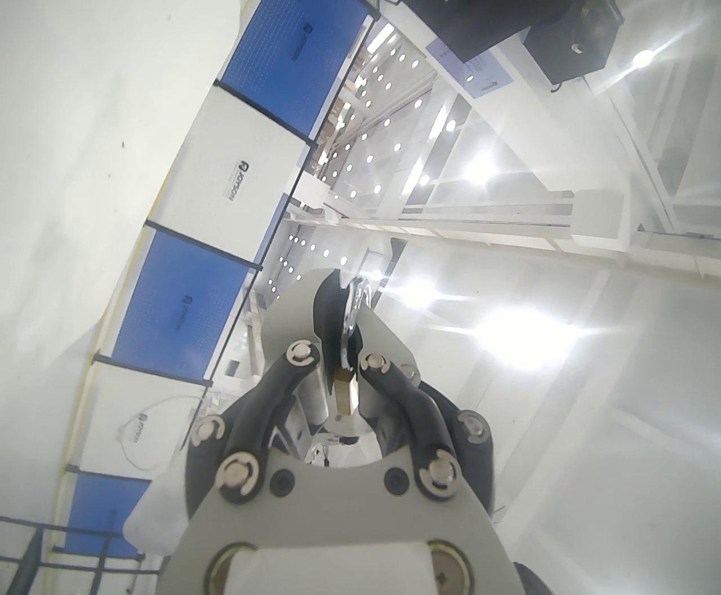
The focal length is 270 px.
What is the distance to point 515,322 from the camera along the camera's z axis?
5104 mm

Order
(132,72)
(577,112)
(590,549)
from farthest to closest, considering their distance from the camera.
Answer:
1. (590,549)
2. (577,112)
3. (132,72)

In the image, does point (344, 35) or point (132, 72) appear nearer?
point (132, 72)

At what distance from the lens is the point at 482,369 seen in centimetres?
530.9

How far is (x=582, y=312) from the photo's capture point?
444.7 centimetres

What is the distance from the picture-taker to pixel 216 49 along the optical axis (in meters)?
0.398

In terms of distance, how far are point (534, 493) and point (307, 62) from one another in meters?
6.704

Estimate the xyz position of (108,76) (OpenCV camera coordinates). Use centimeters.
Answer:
(-19.7, -18.1, 19.8)

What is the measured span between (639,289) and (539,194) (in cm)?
221.5

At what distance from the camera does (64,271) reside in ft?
0.927

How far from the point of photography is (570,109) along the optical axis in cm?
280.9

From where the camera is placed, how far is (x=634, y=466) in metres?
3.406

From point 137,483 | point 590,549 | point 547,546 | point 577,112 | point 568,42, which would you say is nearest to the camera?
point 568,42

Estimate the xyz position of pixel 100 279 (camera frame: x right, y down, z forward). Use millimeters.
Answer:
(-398, -30, 410)

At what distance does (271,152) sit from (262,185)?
31.8 cm

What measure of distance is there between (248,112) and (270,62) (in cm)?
49.1

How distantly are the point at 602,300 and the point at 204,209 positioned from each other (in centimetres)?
597.3

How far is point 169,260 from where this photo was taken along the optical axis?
104.27 inches

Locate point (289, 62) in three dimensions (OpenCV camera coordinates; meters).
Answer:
(-0.568, -2.201, 2.411)

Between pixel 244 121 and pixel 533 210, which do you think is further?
pixel 533 210

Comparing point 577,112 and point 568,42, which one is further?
point 577,112

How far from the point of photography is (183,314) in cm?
281.8

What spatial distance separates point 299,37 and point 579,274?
5449 mm
